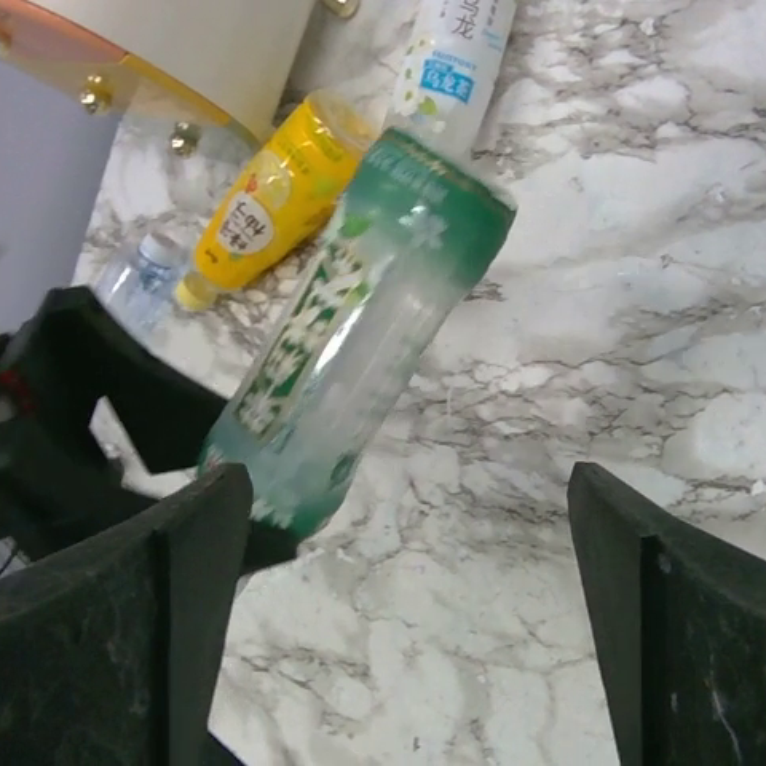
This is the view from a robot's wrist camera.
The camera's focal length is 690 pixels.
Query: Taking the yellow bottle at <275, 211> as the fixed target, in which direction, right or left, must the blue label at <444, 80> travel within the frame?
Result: left
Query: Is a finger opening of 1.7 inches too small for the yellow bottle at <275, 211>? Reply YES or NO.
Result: YES
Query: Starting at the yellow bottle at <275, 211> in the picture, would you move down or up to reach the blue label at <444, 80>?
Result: up
